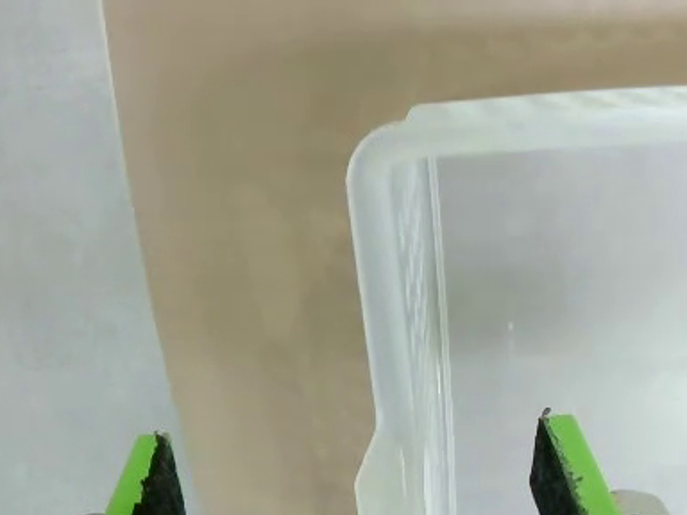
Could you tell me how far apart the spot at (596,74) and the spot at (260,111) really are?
92 mm
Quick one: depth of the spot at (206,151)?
179 mm
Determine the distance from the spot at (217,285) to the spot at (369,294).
94 mm
